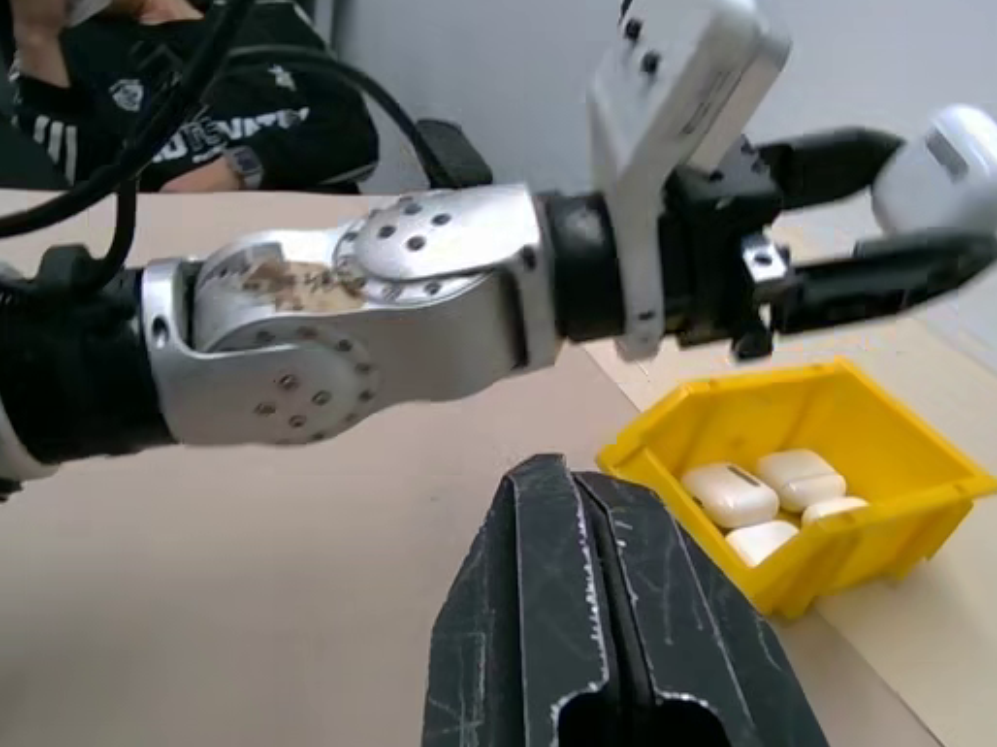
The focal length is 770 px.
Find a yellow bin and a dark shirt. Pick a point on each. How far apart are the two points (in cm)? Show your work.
Yellow bin: at (893, 443), depth ~ 44.1 cm
Dark shirt: at (194, 97), depth ~ 19.6 cm
Gap in the image plane ~ 31.3 cm
Depth gap = 44.1 - 19.6 = 24.5 cm
Distance = sqrt(gap in the image plane**2 + depth gap**2) = sqrt(31.3**2 + 24.5**2) = 39.7 cm
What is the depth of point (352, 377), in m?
0.235
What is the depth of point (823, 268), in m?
0.239
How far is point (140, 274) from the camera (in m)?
0.234
